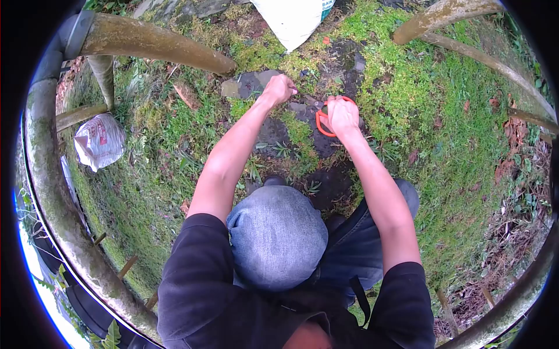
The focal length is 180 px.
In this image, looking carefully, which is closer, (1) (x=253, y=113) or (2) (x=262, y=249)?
(2) (x=262, y=249)

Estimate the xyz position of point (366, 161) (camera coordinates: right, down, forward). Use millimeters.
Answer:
(163, -37, 357)

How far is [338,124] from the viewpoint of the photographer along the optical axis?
0.402 m

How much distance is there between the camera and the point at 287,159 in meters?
0.594

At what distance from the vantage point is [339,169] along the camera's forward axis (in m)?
0.590

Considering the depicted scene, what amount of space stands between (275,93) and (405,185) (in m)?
0.392

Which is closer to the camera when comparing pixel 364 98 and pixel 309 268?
pixel 309 268

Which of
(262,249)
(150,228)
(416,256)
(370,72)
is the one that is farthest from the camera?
(150,228)

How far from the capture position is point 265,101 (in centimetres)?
40.4

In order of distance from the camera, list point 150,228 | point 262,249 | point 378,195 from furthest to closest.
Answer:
1. point 150,228
2. point 378,195
3. point 262,249

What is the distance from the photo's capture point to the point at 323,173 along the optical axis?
1.969 feet

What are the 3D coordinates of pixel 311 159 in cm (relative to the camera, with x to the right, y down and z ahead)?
(7.0, -6.3, 58.4)

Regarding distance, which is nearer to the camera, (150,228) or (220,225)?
(220,225)

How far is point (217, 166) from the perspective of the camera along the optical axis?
312mm

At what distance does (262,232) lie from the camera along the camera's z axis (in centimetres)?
18.5

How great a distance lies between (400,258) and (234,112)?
24.20 inches

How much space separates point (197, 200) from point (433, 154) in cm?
77.6

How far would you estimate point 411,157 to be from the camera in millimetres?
551

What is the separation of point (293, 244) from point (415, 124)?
0.609m

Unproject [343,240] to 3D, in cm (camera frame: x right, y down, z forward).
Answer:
(13.3, 15.4, 41.6)

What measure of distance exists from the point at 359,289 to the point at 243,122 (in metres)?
0.438

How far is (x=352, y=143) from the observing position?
37.8 centimetres

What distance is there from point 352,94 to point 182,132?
0.679 metres
